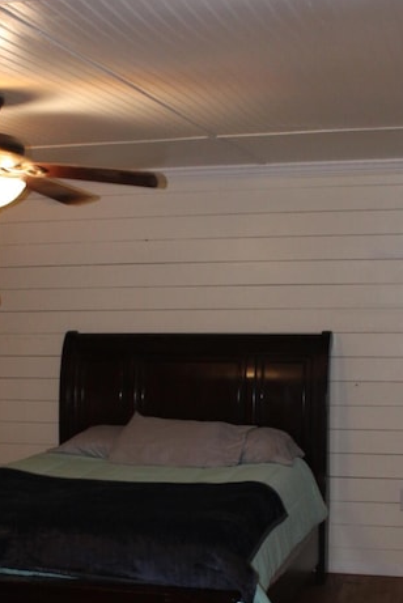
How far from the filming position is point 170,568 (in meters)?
3.49

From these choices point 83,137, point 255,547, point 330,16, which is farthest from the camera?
point 83,137

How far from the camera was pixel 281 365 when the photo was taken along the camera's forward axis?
217 inches

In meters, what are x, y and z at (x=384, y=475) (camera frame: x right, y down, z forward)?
(1.06, 1.01, 5.46)

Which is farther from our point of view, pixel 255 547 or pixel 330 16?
pixel 255 547

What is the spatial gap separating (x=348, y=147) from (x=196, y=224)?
1.11 m

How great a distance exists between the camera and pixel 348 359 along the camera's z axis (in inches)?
218

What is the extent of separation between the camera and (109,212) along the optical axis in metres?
6.01

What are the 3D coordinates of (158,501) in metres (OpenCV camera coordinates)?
(-0.18, 0.86, 4.03)

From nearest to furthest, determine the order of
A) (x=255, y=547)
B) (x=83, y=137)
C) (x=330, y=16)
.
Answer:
(x=330, y=16)
(x=255, y=547)
(x=83, y=137)

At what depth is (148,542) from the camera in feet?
11.6

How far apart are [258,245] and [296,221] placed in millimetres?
262

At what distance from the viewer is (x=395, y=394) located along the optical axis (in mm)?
5460

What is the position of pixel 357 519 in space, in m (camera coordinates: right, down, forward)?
(0.91, 1.28, 5.49)

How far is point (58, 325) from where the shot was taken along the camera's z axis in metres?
6.10

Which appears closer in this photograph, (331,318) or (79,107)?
(79,107)

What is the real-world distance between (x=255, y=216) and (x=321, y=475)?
1.58m

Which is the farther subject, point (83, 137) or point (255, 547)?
point (83, 137)

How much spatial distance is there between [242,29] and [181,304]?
2.90m

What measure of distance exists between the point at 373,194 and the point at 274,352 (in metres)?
1.06

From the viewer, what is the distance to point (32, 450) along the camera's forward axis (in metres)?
6.13

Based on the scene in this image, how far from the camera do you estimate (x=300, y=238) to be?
222 inches

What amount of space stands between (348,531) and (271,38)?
326cm
